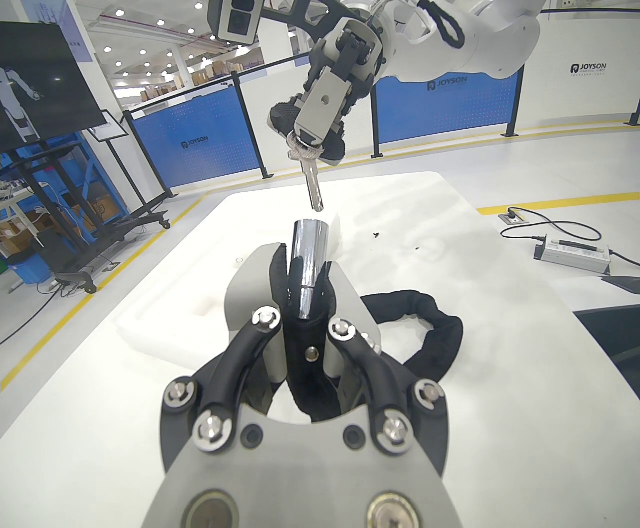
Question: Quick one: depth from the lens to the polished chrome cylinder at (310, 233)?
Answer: 12.3 cm

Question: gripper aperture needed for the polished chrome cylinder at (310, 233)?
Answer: 1.6 cm

